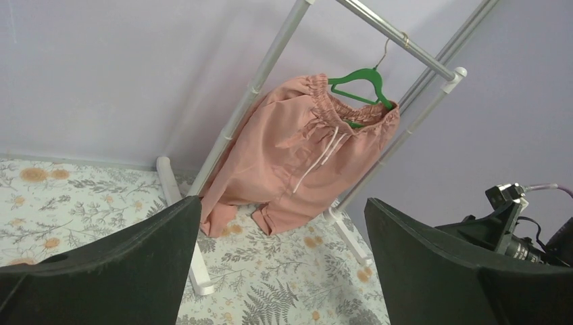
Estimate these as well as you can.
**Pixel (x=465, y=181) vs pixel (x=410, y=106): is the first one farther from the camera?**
no

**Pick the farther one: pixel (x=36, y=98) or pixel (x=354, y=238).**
Farther: pixel (x=354, y=238)

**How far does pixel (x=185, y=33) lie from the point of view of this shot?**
The camera is 553 millimeters from pixel (x=185, y=33).

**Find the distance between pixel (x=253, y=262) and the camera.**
It's 674 millimeters away.

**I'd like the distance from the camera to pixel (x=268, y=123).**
531 millimeters, roughly.

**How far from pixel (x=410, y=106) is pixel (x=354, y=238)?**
approx 477 millimeters

